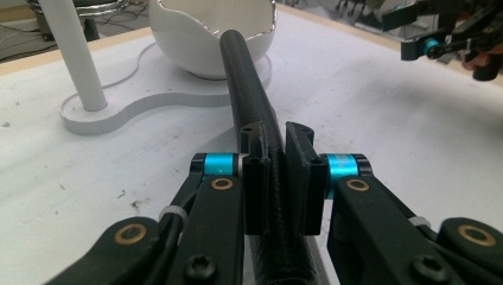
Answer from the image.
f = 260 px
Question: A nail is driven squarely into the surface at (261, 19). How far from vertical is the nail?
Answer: 74°

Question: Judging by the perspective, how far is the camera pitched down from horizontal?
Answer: 43°

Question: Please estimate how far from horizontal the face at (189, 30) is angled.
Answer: 86°

